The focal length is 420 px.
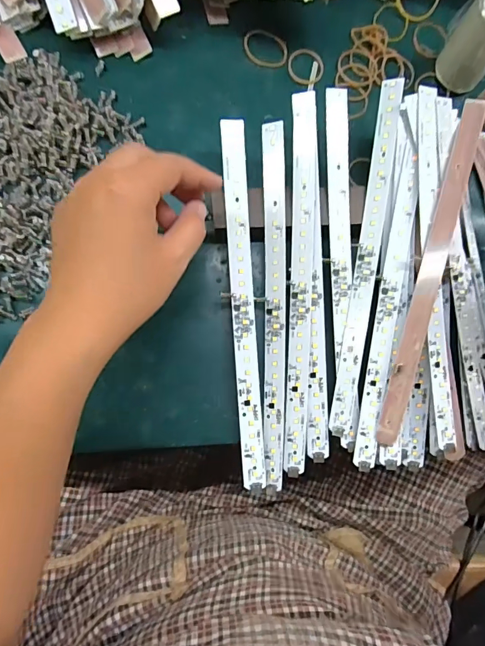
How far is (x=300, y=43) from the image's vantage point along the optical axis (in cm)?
39.9

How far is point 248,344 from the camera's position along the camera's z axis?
332 millimetres

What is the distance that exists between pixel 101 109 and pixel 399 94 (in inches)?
9.36

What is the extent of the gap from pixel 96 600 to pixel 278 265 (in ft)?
1.148

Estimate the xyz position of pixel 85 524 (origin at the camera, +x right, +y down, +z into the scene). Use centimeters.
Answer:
(-15.8, 20.6, 41.4)

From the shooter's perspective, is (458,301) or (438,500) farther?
(438,500)

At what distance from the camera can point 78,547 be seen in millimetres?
393

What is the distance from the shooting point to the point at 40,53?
1.214ft

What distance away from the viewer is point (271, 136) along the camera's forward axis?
0.340 meters

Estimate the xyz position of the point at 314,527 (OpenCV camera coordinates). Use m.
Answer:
(0.077, 0.220, 0.420)

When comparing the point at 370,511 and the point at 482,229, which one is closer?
the point at 482,229

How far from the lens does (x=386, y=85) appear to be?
358mm

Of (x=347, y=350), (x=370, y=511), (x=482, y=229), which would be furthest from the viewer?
(x=370, y=511)

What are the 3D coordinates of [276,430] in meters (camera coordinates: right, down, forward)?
(0.029, 0.088, 0.327)

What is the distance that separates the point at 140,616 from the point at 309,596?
13.4cm

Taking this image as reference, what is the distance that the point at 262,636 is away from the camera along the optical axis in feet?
0.679

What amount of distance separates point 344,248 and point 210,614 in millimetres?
292

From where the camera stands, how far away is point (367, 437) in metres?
0.321

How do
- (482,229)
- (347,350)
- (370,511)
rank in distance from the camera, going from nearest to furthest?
(347,350)
(482,229)
(370,511)

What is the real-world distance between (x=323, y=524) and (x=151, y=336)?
0.270 m

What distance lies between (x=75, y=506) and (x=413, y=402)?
13.47 inches

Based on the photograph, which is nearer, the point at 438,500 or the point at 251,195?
the point at 251,195

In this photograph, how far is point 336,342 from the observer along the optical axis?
1.113 ft
